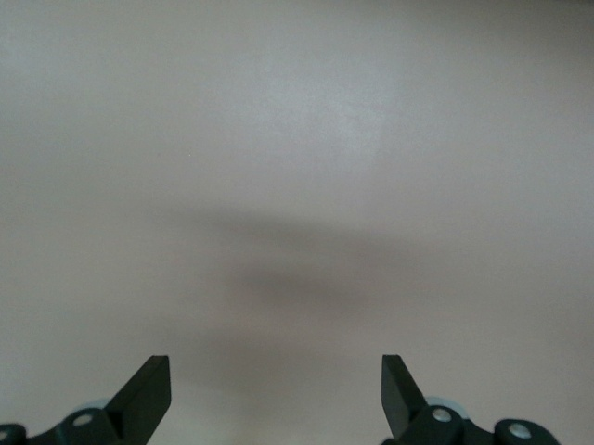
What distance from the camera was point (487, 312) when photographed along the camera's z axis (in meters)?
0.561

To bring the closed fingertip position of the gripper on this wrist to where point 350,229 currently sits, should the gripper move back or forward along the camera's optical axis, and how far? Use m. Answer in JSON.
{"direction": "forward", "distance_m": 0.384}

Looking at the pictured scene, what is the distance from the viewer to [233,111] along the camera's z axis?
0.524 meters

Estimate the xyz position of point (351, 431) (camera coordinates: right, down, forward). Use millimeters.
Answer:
(87, 349, 608)

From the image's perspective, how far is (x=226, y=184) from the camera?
0.544 metres

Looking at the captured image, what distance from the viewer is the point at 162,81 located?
520 millimetres

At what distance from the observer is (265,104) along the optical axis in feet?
1.704

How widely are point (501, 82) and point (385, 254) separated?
0.291 metres

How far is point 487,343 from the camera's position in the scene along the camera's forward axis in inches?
22.39

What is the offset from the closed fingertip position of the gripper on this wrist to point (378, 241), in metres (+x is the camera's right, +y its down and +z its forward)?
(0.130, -0.039, 0.385)

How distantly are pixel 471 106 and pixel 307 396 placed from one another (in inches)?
20.55

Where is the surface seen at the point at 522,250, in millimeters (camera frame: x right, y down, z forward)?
(339, 37, 542)

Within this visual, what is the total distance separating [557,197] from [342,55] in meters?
0.377

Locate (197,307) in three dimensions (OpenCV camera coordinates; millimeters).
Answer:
(-167, 132, 586)

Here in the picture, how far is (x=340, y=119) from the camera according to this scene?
0.519m

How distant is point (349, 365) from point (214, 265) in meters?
0.273

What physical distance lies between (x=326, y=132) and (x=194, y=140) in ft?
0.642

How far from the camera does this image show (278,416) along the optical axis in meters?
0.617

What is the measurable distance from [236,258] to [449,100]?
0.391m

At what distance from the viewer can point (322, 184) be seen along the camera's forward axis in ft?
1.766

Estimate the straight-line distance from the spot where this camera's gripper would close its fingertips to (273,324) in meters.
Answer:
0.428

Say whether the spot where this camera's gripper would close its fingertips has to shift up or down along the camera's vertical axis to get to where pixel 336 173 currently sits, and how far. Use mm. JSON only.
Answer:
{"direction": "up", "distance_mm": 140}
